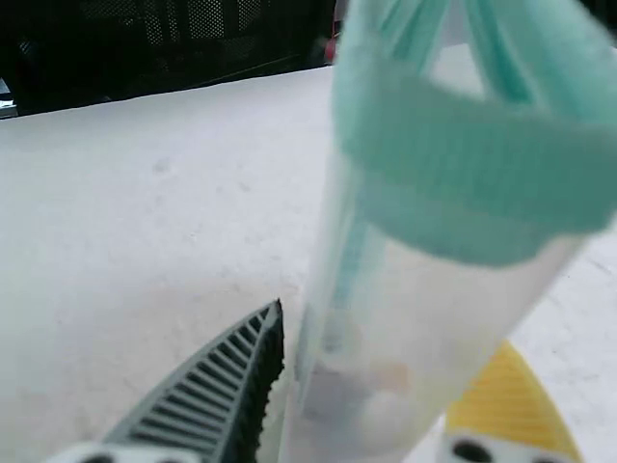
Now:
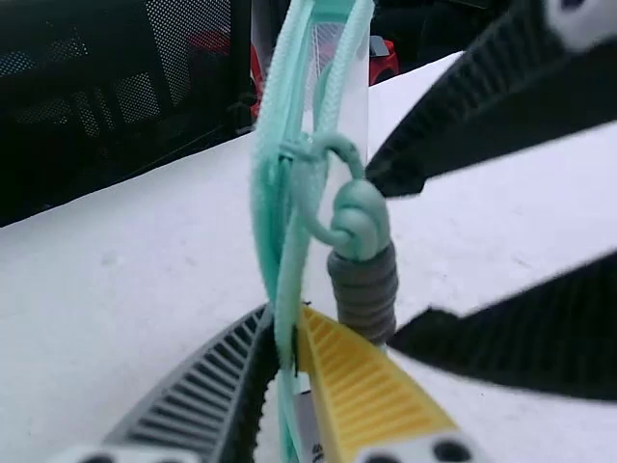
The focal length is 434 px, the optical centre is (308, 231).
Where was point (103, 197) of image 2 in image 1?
[163, 101]
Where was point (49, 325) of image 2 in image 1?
[93, 219]
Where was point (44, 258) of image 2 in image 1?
[96, 150]
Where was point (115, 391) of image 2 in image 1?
[150, 299]
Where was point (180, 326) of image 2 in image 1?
[225, 250]
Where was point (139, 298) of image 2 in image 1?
[186, 212]
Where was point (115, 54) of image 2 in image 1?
out of view
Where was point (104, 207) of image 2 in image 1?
[163, 113]
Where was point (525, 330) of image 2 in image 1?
on the gripper
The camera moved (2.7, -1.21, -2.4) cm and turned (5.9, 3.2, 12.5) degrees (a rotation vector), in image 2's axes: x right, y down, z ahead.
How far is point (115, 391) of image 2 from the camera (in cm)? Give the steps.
Same point in image 1: (150, 299)
Lens distortion: small
Without the rotation = (150, 299) rotated by (-5.9, -3.2, -12.5) degrees = (142, 385)
Disparity in x = 142 - 115 = 27 px
Pixels from centre = 142 - 308 = -166 px
Depth = (focal length * move right - pixels from centre * move ahead) / disparity = (434 * 2.7 - (-166) * (-2.4)) / 27 = (1171.8 - 398.4) / 27 = 773.4 / 27 = 28.6 cm
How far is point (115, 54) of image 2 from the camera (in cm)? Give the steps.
Same point in image 1: out of view, so can't triangulate
Estimated depth ~ 52.2 cm
